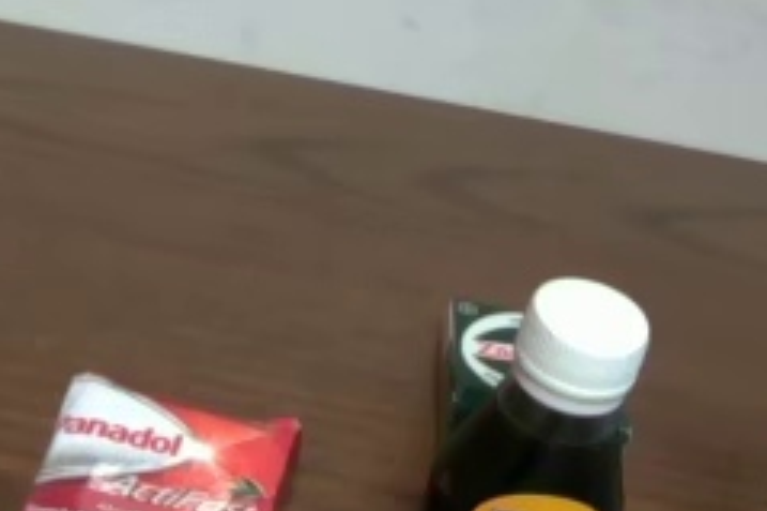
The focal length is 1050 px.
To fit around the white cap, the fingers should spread 2.8 cm.
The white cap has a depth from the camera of 24.5 cm.
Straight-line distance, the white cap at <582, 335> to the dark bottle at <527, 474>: 3.9 cm.
